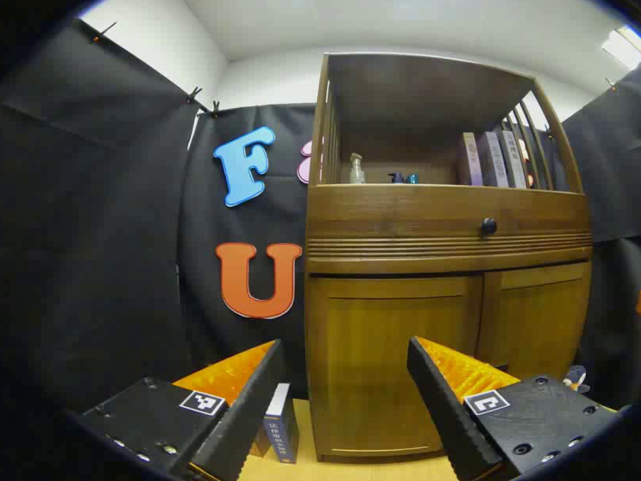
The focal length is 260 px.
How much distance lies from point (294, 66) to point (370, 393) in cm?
203.6

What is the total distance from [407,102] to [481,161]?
28.8cm

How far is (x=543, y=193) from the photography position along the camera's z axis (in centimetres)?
30.8

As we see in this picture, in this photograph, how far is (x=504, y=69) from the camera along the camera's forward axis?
0.380 meters

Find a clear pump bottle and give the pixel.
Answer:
(356, 169)

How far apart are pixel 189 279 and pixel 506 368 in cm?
94.8

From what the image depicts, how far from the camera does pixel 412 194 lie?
0.347m

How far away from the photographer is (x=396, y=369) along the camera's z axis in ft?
1.090

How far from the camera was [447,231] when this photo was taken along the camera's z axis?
33.1 centimetres

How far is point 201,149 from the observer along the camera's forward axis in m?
0.849

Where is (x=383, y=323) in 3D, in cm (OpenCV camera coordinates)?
(8.8, 13.7, 33.8)

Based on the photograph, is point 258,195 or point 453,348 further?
point 258,195

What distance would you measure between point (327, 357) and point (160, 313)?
1.951 feet

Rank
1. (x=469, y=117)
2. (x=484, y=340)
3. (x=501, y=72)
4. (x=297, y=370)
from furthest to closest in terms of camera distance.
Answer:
(x=297, y=370), (x=469, y=117), (x=501, y=72), (x=484, y=340)

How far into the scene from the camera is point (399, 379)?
0.330 m

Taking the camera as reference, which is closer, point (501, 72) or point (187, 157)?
point (501, 72)

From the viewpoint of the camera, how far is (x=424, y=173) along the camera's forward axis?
731 mm

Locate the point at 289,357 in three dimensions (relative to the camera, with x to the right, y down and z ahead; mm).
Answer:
(-123, 467, 797)
